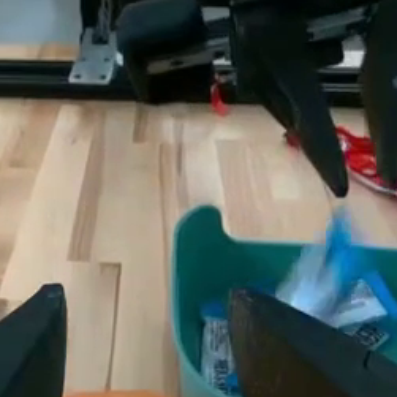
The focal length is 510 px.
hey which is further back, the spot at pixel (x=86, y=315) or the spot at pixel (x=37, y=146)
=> spot at pixel (x=37, y=146)
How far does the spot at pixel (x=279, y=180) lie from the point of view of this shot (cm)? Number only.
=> 50.6
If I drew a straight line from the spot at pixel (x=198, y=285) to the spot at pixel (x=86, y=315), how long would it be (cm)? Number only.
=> 8.0
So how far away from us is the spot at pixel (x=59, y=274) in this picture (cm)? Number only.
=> 37.3
